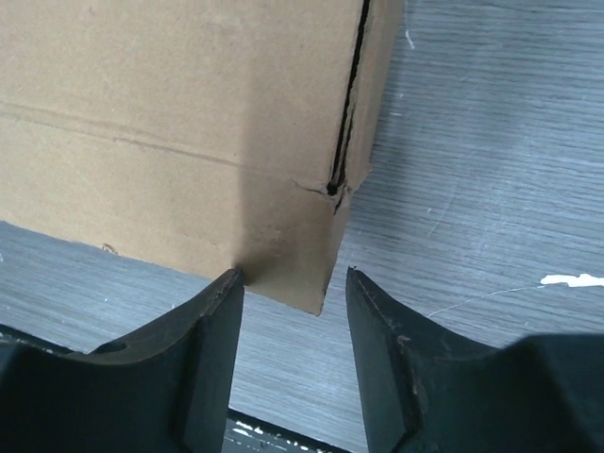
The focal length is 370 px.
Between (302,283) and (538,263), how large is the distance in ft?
0.366

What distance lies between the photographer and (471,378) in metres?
0.046

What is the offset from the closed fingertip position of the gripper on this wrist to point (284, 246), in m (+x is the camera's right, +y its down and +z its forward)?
(-0.002, -0.012, -0.011)

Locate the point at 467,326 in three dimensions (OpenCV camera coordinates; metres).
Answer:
(0.087, 0.049, 0.188)

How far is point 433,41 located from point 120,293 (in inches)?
9.32

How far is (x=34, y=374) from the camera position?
0.038m

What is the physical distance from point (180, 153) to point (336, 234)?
0.211 feet

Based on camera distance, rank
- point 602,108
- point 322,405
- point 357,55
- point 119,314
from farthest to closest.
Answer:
1. point 119,314
2. point 322,405
3. point 602,108
4. point 357,55

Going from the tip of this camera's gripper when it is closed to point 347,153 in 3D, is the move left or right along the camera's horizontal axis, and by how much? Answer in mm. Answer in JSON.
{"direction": "right", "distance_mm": 19}

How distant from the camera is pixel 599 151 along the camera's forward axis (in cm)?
14.8

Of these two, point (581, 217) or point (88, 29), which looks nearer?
point (88, 29)

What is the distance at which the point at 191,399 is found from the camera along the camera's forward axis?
7.9 centimetres

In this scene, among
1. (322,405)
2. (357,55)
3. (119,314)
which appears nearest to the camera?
(357,55)

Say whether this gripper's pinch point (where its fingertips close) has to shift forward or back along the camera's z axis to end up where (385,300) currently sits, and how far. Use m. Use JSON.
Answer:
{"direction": "back", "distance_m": 0.044}

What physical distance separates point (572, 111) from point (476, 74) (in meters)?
0.040

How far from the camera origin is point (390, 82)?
161 mm

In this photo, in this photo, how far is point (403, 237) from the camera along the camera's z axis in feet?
0.599

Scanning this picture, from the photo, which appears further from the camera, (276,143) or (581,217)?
(581,217)

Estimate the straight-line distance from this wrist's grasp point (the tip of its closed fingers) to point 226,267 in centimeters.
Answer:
2.6

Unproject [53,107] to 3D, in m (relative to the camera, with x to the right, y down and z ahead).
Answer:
(-0.095, -0.048, 0.143)

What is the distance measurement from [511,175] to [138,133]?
0.506 ft

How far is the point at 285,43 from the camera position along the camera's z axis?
11.2 cm

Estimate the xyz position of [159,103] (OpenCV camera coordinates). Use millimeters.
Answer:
(-49, -45, 130)

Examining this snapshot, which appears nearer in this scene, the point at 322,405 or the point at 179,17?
the point at 179,17

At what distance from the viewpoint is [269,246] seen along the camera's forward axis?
0.140 m

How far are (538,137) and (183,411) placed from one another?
0.538 ft

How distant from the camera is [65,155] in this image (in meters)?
0.150
